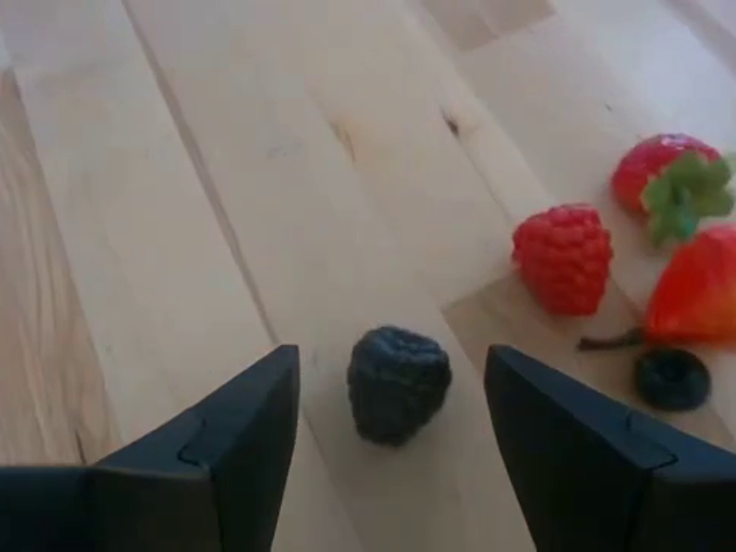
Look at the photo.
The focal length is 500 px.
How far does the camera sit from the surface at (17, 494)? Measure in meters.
0.033 meters
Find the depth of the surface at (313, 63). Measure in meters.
0.164 meters
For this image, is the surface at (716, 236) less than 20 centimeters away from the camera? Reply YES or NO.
YES
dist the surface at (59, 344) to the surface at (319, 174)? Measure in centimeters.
8.5 centimeters
